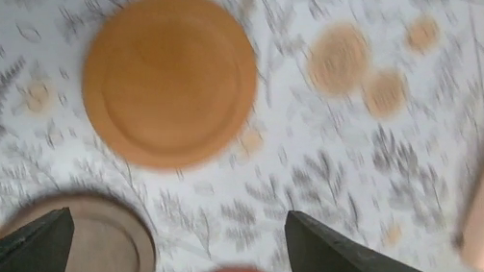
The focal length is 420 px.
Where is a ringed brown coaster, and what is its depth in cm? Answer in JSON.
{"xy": [170, 67], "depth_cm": 20.8}
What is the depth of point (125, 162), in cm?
22.3
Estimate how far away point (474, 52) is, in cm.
25.4
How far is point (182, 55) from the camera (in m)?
0.207
